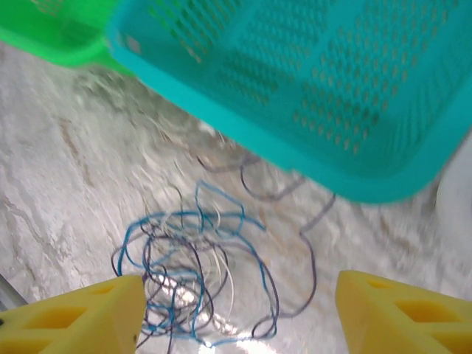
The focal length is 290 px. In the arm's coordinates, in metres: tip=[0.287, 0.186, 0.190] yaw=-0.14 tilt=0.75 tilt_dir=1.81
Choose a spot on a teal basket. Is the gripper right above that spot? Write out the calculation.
Teal basket: pixel (346, 91)
Spot straight below the gripper: (304, 262)
Offset right in the picture ≈ 0.051 m
Offset up in the picture ≈ 0.150 m
Picture right, in the arm's axes = (cos(yaw), sin(yaw)) = (cos(-0.14), sin(-0.14)) = (0.990, -0.140)
Picture up, in the arm's axes = (-sin(yaw), cos(yaw)) = (0.140, 0.990)
Move = offset right × picture right + offset up × picture up = 0.051 × (0.990, -0.140) + 0.150 × (0.140, 0.990) = (0.071, 0.141) m
Goal = tip + move = (0.287, 0.186) + (0.071, 0.141) = (0.358, 0.327) m
Length of the move = √(0.071² + 0.141²) = 0.158 m
Lined up (within 0.02 m)? 0.158 ≥ 0.02, so no
